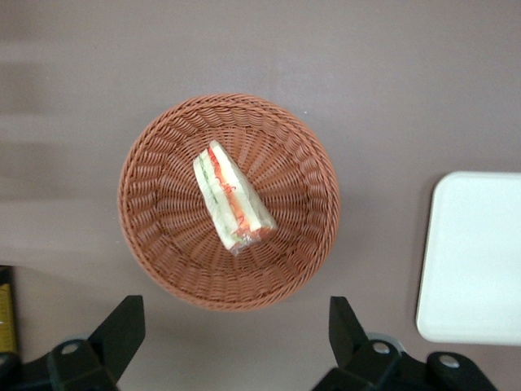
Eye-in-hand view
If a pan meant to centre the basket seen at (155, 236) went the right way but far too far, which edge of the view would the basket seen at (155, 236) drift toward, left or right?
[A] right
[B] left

A

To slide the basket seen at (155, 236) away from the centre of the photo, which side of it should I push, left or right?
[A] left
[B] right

B

